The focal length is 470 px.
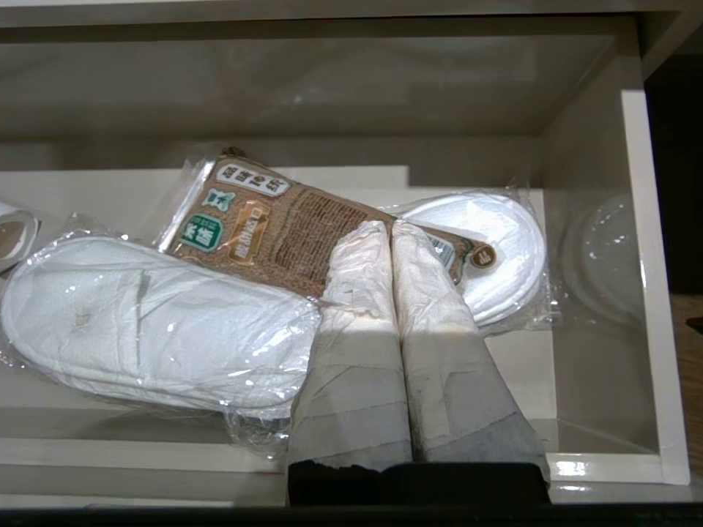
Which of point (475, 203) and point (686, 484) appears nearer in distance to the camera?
point (686, 484)

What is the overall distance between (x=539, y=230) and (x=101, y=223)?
403mm

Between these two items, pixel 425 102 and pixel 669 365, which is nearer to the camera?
pixel 669 365

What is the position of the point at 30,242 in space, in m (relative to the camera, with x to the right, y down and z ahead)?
(-0.310, -0.020, 0.453)

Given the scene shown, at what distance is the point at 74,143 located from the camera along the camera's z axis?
0.474 metres

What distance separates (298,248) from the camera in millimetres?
370

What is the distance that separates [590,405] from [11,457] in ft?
1.285

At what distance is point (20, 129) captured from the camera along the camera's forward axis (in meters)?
0.462

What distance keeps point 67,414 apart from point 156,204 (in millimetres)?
205

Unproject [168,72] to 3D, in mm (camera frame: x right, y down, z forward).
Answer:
(-135, -140, 348)

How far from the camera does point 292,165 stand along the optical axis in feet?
1.528

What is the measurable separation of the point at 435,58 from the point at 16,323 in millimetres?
362

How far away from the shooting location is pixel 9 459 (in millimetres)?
275

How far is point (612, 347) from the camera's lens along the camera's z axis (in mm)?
330

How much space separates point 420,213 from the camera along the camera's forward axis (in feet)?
1.348

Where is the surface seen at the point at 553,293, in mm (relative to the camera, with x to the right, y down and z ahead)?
(178, 27, 419)

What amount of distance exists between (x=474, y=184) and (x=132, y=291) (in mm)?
311

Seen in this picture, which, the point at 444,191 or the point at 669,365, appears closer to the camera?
the point at 669,365

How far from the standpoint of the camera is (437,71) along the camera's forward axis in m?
0.343

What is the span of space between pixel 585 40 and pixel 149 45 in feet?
0.930

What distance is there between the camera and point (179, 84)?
36.7 cm
